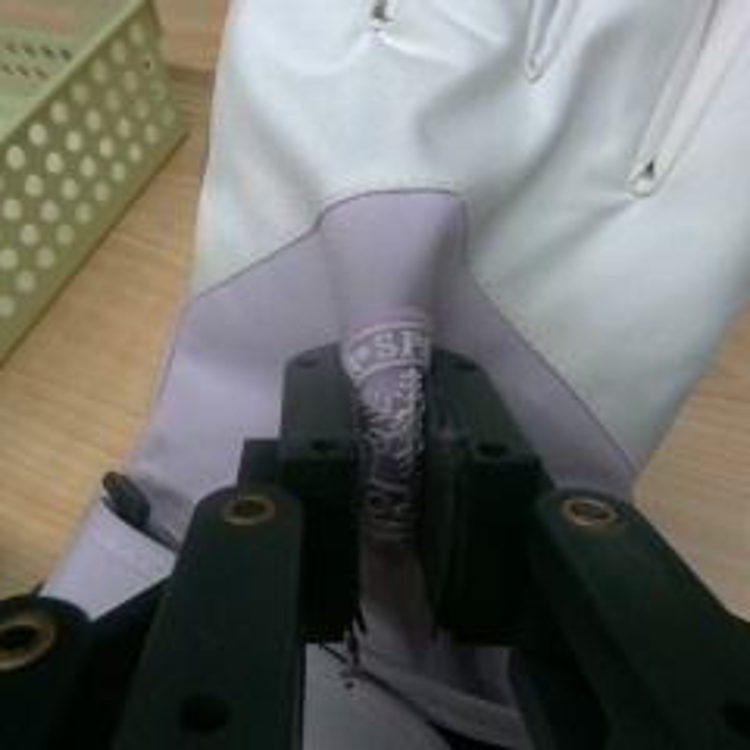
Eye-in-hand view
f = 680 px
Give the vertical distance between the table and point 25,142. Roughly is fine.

7 centimeters

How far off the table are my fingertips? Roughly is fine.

13 centimeters

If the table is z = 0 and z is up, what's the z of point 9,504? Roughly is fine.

0 centimeters

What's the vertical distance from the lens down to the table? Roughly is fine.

23 centimeters

